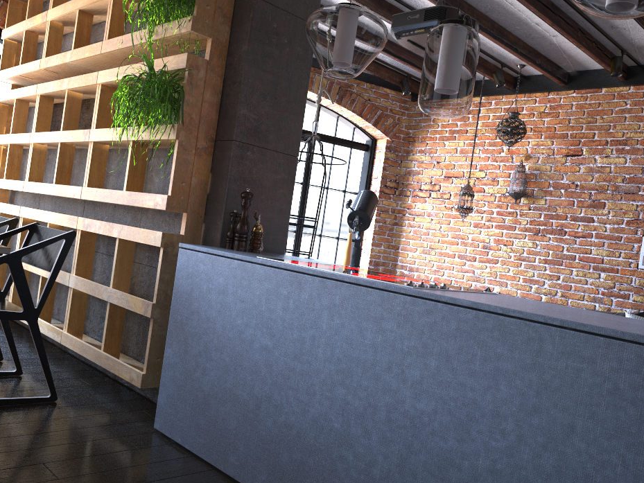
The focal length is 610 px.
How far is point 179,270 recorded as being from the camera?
2.70 m

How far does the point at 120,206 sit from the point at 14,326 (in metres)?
1.60

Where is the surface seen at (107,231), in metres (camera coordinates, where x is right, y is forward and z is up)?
(-1.12, 3.21, 0.05)

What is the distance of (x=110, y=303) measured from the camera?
3155mm

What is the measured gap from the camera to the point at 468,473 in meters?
1.61

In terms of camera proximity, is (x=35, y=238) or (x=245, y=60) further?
(x=35, y=238)

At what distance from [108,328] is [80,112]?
1.72 metres

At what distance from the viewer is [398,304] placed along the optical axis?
1.82 m

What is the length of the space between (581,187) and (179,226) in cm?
372

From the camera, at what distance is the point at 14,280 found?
274 centimetres

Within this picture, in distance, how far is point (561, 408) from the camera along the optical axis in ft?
4.76

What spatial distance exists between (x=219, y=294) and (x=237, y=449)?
60 cm

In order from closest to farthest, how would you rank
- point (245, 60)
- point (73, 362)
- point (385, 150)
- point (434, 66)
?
1. point (434, 66)
2. point (245, 60)
3. point (73, 362)
4. point (385, 150)

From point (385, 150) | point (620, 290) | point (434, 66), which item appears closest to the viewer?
point (434, 66)

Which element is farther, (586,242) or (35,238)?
(586,242)

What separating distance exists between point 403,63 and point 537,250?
2.08m

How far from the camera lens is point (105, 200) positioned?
3262 mm

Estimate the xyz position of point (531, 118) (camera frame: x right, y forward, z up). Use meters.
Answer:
(1.95, 5.72, 1.14)

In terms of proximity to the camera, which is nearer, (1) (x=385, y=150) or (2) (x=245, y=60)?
(2) (x=245, y=60)

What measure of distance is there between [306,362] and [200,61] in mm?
1561

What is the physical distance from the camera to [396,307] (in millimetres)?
1829

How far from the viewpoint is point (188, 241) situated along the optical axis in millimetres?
2911

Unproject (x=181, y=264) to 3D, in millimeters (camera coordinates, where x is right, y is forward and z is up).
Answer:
(-610, 2684, -100)
